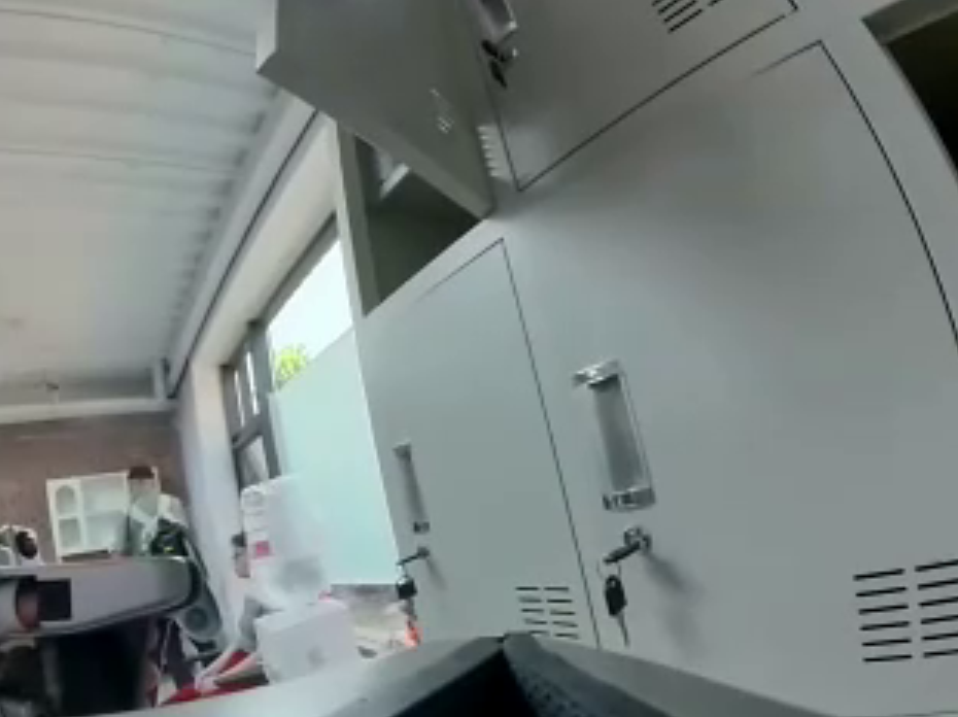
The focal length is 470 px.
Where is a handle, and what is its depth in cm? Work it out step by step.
Location: (631, 489)
Edges: (596, 366), (631, 507)
Apparent span = √((631 - 596)² + (507 - 366)²) = 145 px
Actual span ≈ 10.8 cm
Distance = focal length · actual span / apparent span = 470 · 10.8 / 145 = 35.0 cm
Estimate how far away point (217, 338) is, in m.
3.21
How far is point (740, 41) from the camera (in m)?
0.25
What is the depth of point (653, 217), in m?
0.31
